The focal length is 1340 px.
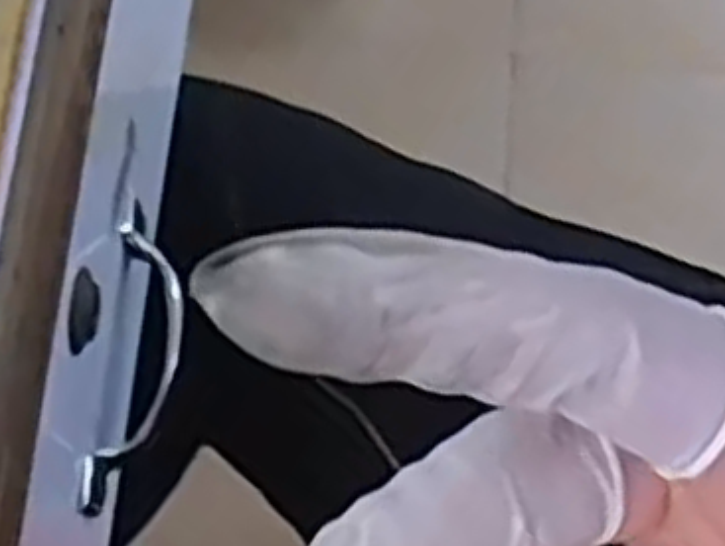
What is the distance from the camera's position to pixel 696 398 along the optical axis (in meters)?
0.150

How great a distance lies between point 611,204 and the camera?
1.156m

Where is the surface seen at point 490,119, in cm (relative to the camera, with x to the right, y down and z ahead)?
(10.9, -13.0, 114.3)

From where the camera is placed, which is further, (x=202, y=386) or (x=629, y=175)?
(x=629, y=175)

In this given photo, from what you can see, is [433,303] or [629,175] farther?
[629,175]

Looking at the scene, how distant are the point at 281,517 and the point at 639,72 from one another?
0.701 meters

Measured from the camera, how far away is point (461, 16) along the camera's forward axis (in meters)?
1.143

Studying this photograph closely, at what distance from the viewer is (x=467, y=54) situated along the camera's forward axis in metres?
1.146

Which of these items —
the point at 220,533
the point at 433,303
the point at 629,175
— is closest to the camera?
the point at 433,303

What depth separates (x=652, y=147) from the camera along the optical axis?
3.779 ft

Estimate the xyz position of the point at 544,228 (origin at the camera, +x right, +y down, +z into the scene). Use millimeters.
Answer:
(72, -18, 534)

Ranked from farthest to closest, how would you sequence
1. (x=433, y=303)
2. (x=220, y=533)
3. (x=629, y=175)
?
1. (x=629, y=175)
2. (x=220, y=533)
3. (x=433, y=303)

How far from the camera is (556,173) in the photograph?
1.151m

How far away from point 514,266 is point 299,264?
0.025m

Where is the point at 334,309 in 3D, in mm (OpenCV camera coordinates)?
(-3, 4, 139)

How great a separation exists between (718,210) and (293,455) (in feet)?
2.359

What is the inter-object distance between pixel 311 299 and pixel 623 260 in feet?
1.308

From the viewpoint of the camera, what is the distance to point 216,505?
551mm

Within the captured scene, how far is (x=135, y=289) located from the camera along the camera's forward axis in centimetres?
41.0

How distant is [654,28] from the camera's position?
3.745 ft

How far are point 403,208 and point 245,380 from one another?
0.316 ft

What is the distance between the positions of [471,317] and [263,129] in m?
0.434

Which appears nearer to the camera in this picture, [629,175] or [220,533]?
[220,533]
